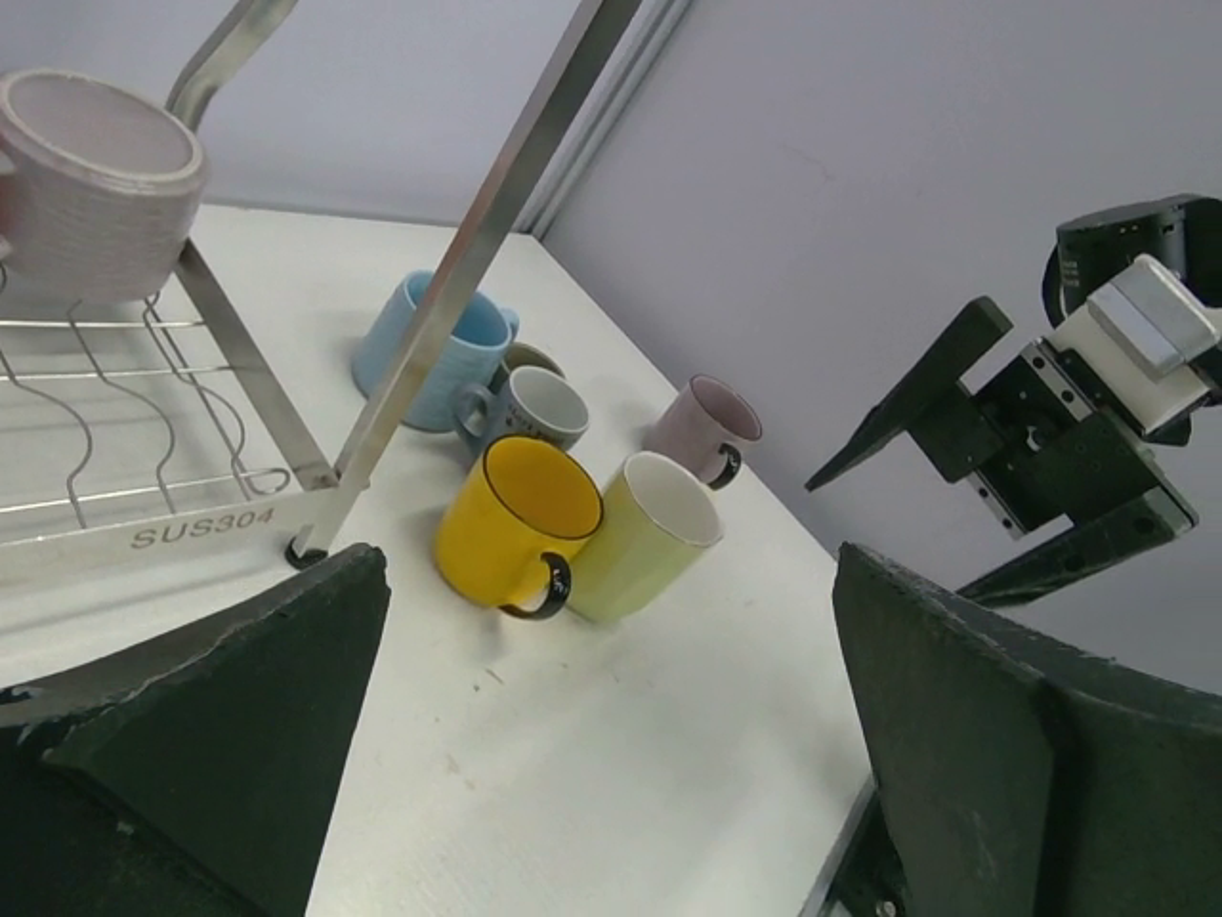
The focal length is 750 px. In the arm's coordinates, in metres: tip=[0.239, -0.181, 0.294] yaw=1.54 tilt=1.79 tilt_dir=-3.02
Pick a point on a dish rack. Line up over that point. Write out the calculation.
Dish rack: pixel (159, 440)
Going straight down, the gripper lands: below the image
Gap right in the image ≈ -0.155 m
Gap up in the image ≈ 0.253 m
Image right, in the arm's axes = (cos(yaw), sin(yaw)) = (cos(1.54), sin(1.54)) = (0.031, 1.000)
Image up, in the arm's axes = (-sin(yaw), cos(yaw)) = (-1.000, 0.031)
Move = gap right * image right + gap up * image up = -0.155 * (0.031, 1.000) + 0.253 * (-1.000, 0.031) = (-0.258, -0.147) m
Target = tip + move = (0.239, -0.181) + (-0.258, -0.147) = (-0.019, -0.328) m
Length of the move = sqrt((-0.258)^2 + (-0.147)^2) = 0.297 m
Lined up before moving (within 0.02 m)? 0.297 >= 0.02, so no
